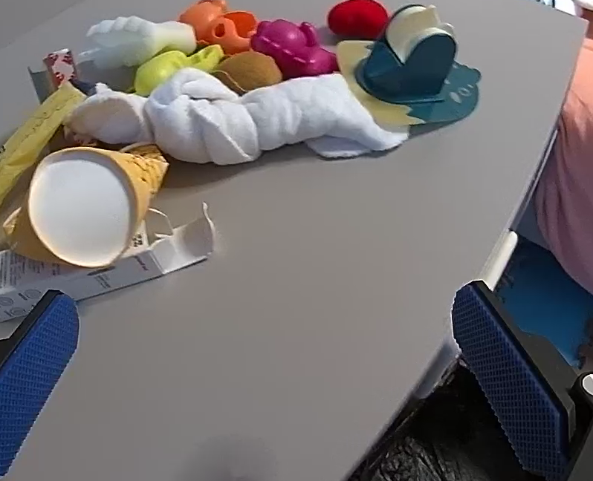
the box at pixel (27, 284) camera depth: 0.19 m.
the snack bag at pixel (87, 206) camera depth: 0.18 m.
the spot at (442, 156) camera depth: 0.25 m.
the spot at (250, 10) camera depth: 0.37 m.
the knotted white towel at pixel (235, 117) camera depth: 0.23 m.
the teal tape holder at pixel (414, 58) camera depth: 0.24 m.
